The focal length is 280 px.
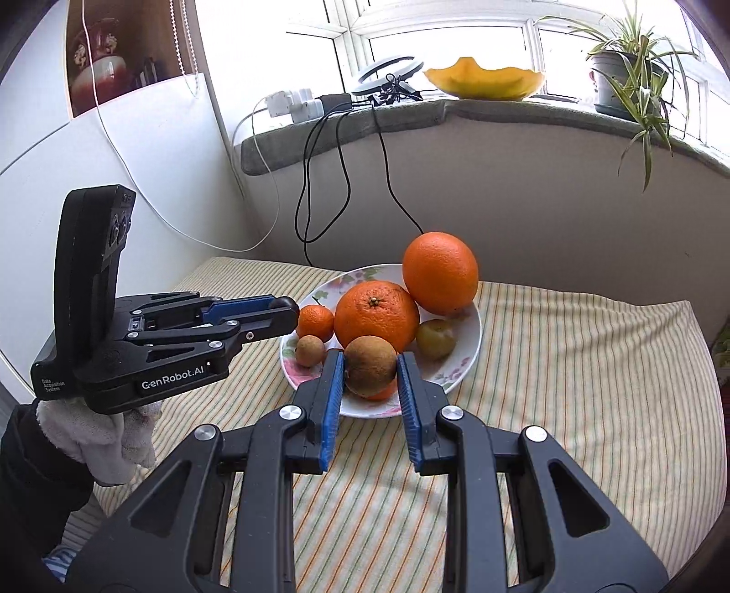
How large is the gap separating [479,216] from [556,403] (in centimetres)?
30.0

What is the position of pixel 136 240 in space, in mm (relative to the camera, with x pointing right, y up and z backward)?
(-411, 86, -370)

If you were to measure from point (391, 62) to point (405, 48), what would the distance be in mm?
289

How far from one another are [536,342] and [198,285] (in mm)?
507

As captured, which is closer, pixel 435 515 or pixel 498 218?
pixel 435 515

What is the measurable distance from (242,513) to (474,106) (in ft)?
1.388

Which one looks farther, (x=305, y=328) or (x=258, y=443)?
(x=305, y=328)

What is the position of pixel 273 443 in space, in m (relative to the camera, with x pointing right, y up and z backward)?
(-0.025, -0.041, -0.064)

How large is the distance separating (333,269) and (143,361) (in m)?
0.492

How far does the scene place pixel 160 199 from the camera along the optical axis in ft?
1.314

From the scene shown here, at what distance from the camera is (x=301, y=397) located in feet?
0.289

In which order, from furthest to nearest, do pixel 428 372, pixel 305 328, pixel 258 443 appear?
pixel 305 328 → pixel 428 372 → pixel 258 443

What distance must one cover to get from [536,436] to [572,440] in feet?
0.499

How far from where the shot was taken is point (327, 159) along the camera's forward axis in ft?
1.409

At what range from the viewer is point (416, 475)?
0.162 m

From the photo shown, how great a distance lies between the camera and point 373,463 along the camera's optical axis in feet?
0.575

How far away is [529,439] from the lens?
2.40 inches

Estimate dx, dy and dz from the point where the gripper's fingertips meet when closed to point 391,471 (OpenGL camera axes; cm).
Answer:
(1.6, -9.3, -3.9)

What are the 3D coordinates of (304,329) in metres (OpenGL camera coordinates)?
(-0.055, -0.035, -0.238)

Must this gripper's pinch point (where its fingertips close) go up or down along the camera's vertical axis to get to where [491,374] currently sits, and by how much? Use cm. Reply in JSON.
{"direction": "down", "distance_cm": 3.6}

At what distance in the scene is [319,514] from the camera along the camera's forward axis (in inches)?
5.75

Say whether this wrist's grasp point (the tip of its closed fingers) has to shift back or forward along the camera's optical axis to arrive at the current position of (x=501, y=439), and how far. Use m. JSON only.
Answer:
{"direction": "back", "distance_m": 0.062}

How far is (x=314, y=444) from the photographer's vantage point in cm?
6.9

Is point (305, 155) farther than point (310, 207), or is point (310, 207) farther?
point (310, 207)

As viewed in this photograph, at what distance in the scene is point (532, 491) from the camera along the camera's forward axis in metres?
0.046

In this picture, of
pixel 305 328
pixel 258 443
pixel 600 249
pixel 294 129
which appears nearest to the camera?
pixel 258 443

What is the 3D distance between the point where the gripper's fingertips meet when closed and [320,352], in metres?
0.102
